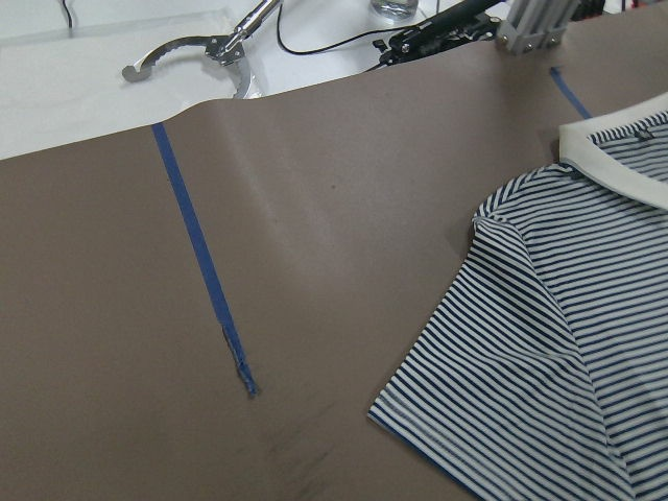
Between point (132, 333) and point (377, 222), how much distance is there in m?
0.20

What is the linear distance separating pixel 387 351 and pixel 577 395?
0.14 m

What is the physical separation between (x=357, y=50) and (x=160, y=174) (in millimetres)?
373

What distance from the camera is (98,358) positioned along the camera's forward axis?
329 mm

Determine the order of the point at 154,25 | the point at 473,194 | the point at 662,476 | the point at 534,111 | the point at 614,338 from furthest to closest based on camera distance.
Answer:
the point at 154,25
the point at 534,111
the point at 473,194
the point at 614,338
the point at 662,476

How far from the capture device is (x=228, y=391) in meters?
0.33

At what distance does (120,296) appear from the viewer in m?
0.35

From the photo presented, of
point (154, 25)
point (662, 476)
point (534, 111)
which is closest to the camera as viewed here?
point (662, 476)

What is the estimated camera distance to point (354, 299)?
36.8 centimetres

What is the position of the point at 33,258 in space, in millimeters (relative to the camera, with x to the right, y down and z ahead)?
(-222, 4, 358)

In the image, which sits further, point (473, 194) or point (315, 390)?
point (473, 194)

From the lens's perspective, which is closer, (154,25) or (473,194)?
(473,194)

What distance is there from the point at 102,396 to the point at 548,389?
30.7 cm

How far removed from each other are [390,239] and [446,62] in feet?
0.74

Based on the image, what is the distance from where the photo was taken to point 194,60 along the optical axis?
0.61 metres

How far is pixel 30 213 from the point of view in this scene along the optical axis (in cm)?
37.5

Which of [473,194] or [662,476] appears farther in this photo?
[473,194]

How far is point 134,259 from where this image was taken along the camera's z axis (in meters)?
0.36

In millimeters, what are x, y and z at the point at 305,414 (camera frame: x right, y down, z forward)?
(-20, 108, 325)

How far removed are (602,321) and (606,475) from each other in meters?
0.11

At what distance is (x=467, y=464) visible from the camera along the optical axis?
0.32m

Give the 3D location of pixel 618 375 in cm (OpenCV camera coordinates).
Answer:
(21.1, 9.1, 36.0)

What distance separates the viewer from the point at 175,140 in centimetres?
42.1
